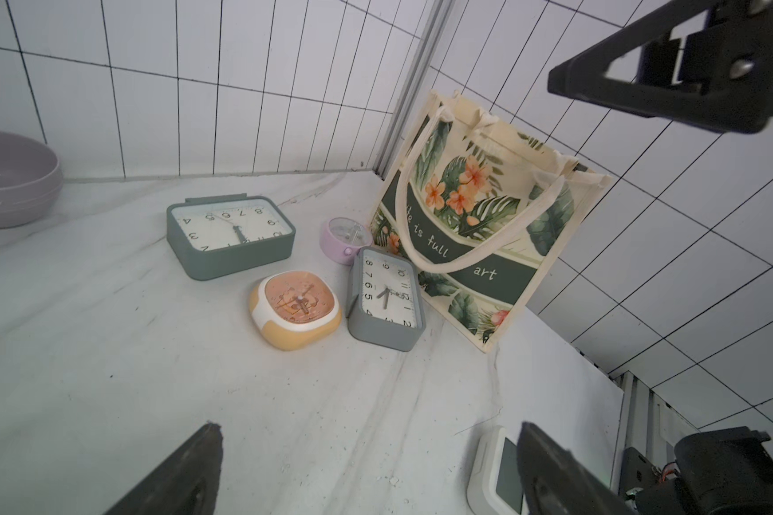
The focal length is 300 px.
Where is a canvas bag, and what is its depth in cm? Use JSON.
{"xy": [490, 206], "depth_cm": 38.3}
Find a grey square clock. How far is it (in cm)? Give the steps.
Location: (384, 291)
Endpoints: (348, 289), (422, 308)
Size in the image = √((422 - 348)² + (308 - 289)²) = 76 px
Actual size ≈ 10.8 cm
Depth = focal length · actual size / size in the image = 300 · 10.8 / 76 = 42.6 cm
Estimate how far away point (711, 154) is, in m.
0.448
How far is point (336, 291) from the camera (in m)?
0.439
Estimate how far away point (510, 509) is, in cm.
27.7
